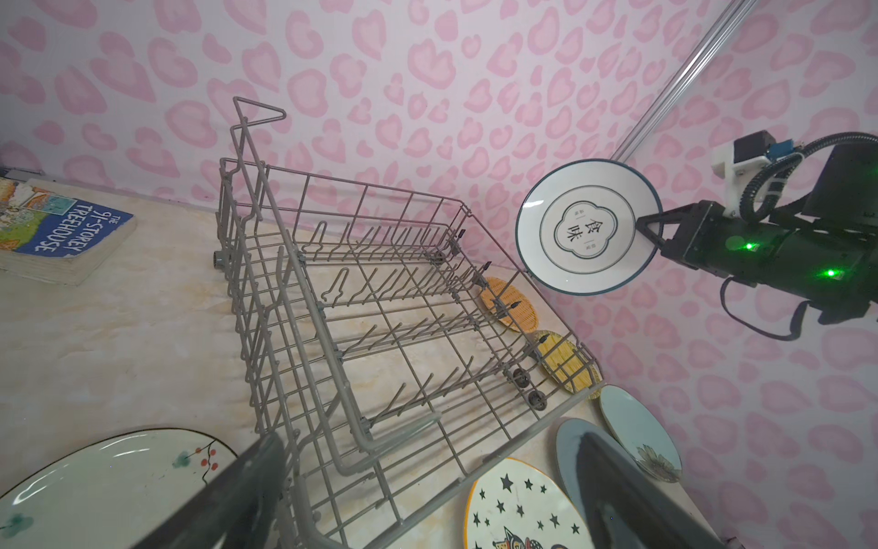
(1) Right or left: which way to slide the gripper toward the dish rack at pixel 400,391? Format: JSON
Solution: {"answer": "left"}
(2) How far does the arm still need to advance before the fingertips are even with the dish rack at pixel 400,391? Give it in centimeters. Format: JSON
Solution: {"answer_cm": 28.4}
